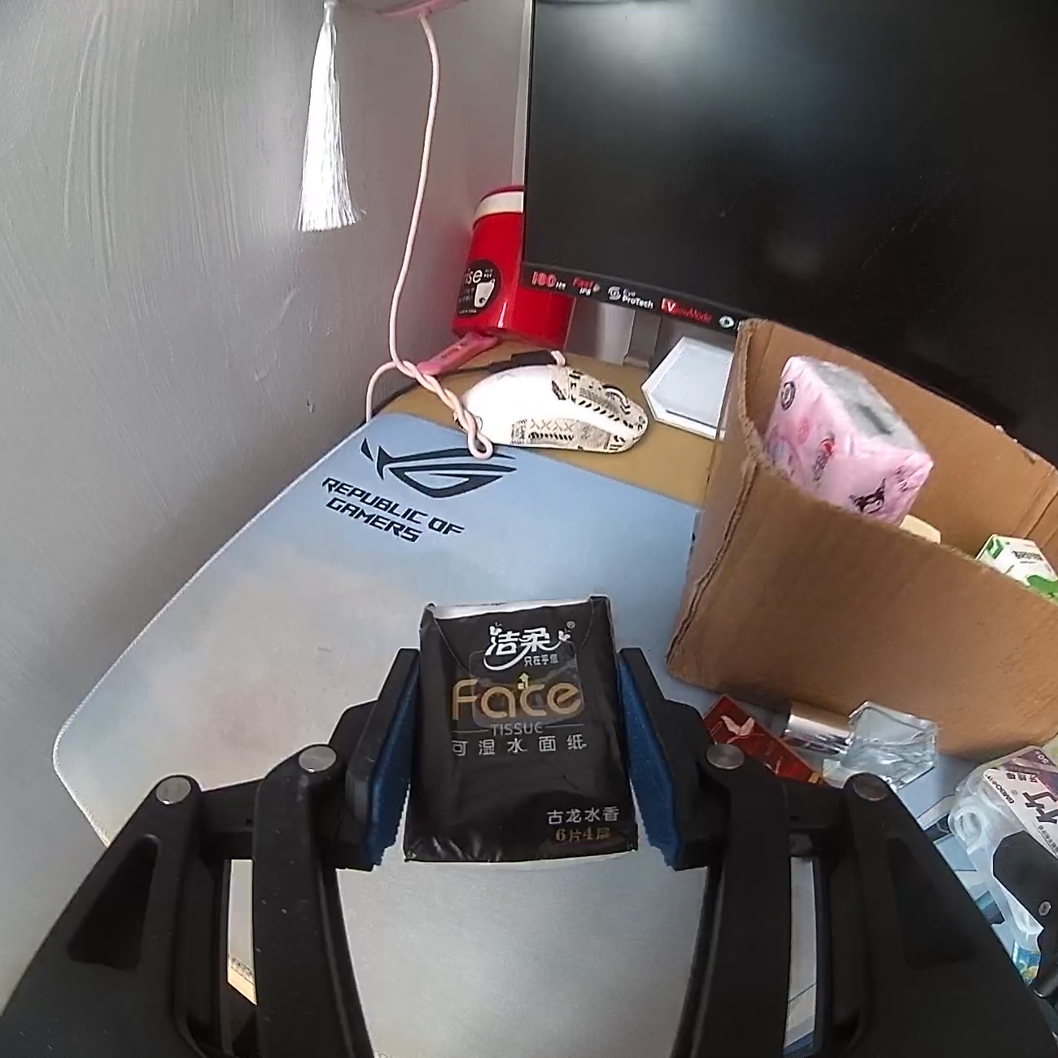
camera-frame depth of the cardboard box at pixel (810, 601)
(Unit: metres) 0.136 metres
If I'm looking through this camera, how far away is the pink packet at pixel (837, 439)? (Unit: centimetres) 13.7 centimetres
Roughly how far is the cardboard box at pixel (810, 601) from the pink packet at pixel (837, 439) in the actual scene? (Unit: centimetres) 5.3 centimetres
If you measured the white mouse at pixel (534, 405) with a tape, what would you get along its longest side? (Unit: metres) 0.116 metres
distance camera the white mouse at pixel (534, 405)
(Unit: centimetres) 28.8 centimetres
